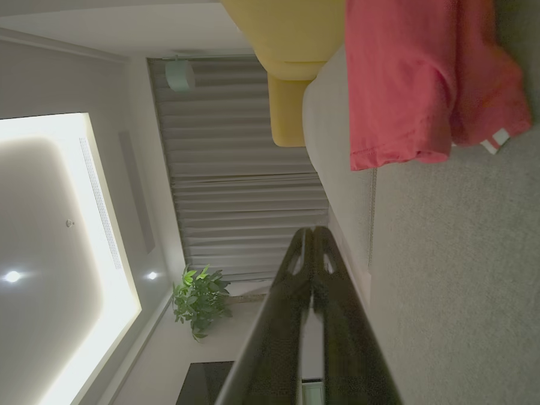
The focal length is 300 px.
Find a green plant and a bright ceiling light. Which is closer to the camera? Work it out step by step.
Green plant: pixel (198, 300), depth: about 340.9 cm
Bright ceiling light: pixel (13, 277), depth: about 212.0 cm
Comparison: 212.0 < 340.9
Closer to the camera: bright ceiling light
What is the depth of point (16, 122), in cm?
205.0
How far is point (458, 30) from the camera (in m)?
0.139
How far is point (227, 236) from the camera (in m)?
4.134
